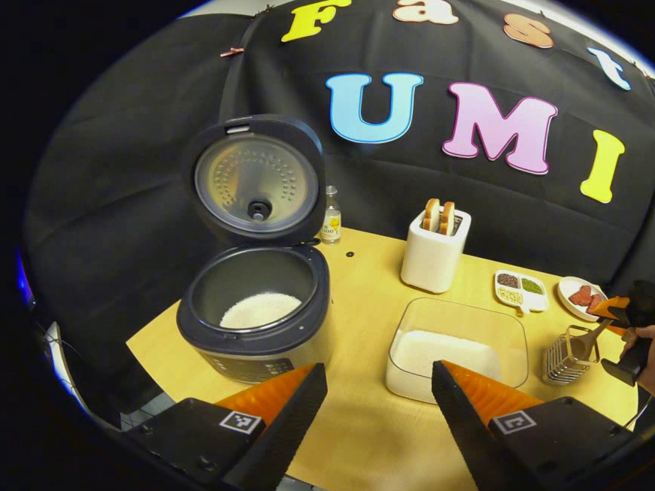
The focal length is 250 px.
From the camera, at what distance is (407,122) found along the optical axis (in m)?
0.621

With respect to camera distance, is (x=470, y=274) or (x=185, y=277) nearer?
(x=470, y=274)

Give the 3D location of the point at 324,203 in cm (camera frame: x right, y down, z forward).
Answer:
(-0.6, -7.4, 37.2)

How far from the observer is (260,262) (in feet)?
1.395

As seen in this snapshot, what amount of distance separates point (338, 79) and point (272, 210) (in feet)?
2.090

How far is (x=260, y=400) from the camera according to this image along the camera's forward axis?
0.091 metres

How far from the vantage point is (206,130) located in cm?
26.2

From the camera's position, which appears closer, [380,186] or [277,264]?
[277,264]

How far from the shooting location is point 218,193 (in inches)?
14.46

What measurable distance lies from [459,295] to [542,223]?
436 mm

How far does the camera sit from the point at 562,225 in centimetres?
49.6

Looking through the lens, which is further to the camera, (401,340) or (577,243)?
(577,243)

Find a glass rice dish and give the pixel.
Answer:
(459, 347)

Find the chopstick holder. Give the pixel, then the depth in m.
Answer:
(567, 356), 0.192 m

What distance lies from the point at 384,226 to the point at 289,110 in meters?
0.619

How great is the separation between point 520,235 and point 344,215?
0.625m

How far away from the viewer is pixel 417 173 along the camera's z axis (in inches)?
26.78

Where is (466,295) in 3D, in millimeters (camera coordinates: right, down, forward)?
(326, 136, 488)

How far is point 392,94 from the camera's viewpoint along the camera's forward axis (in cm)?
59.4

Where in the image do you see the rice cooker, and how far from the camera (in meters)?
[255,313], 0.389 meters
